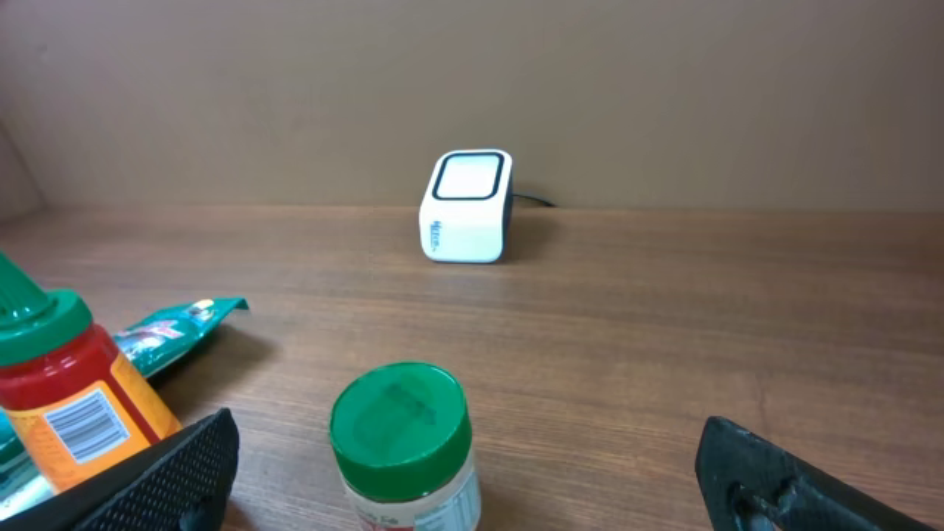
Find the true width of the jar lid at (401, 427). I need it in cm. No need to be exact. 6
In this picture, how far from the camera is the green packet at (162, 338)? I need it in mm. 371
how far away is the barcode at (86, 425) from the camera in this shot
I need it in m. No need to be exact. 0.25
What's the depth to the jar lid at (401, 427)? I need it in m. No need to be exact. 0.21
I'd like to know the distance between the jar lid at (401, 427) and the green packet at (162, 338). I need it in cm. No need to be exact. 26
